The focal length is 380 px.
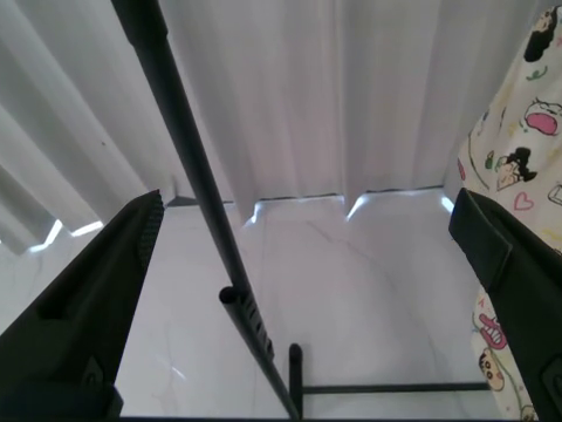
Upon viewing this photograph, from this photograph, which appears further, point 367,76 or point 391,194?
point 391,194

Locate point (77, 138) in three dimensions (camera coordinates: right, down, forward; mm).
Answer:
(-675, -239, 1256)

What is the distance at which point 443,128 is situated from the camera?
4.013 feet

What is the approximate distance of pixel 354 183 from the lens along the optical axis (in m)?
1.409

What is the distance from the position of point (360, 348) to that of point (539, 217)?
86.8cm

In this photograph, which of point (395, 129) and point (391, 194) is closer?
point (395, 129)

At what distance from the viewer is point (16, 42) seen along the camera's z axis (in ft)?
3.192

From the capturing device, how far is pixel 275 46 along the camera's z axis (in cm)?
98.6

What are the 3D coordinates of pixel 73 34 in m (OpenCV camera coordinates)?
(-0.527, -0.448, 0.956)

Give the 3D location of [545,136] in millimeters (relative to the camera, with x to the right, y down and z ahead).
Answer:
(252, -71, 364)

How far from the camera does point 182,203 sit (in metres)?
1.528

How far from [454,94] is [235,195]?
30.73 inches

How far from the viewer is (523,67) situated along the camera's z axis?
1.373 feet

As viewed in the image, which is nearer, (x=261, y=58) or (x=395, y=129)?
(x=261, y=58)

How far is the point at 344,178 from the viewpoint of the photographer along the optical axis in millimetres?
1354

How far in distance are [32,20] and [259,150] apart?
0.714 metres

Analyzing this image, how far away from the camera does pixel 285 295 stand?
4.157 ft

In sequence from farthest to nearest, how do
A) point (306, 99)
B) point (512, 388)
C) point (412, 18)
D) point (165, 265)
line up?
point (165, 265) > point (306, 99) > point (412, 18) > point (512, 388)

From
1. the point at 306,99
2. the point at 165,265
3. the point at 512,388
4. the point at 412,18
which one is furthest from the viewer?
the point at 165,265

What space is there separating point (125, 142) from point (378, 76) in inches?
33.42

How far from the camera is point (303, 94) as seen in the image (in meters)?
1.118

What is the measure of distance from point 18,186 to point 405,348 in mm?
1404

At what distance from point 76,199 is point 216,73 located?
755 mm
